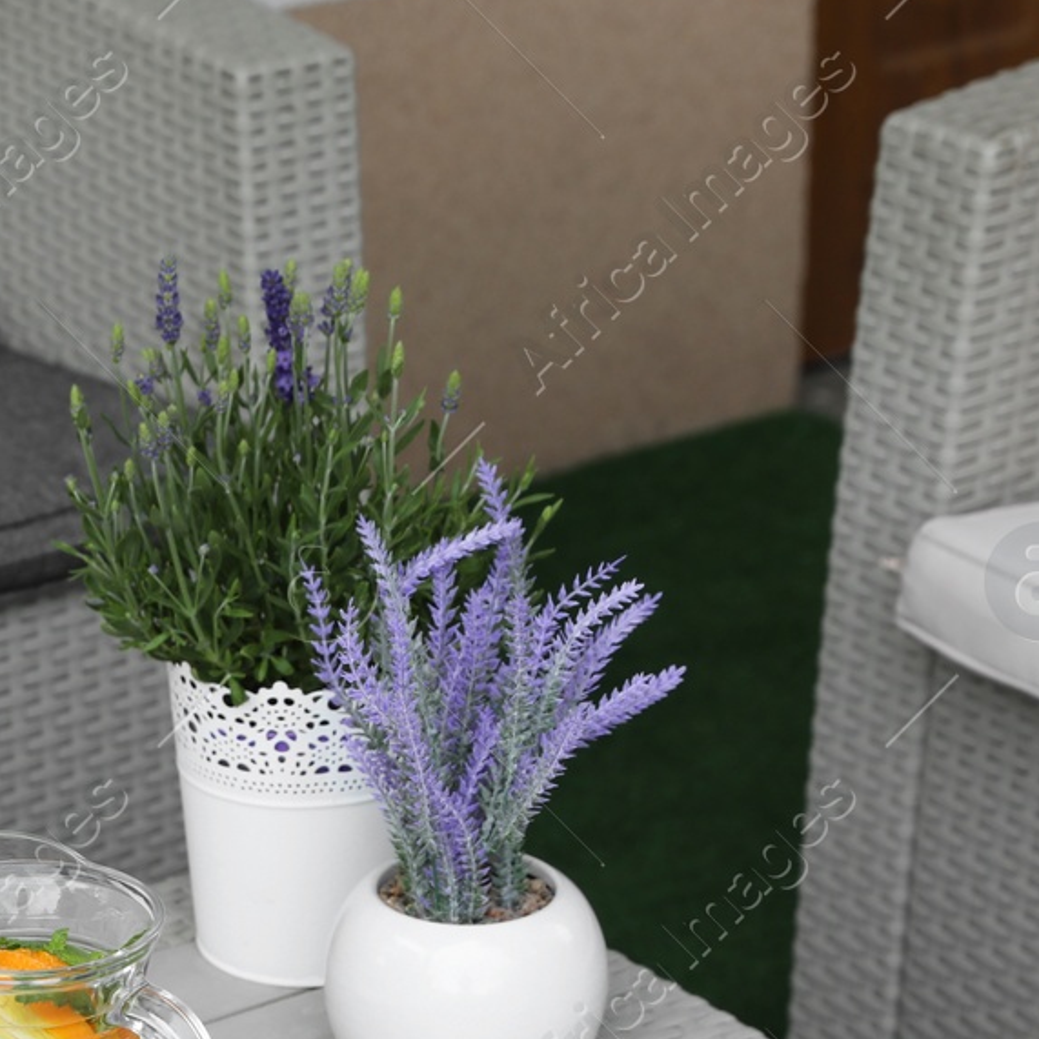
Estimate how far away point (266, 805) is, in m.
2.611
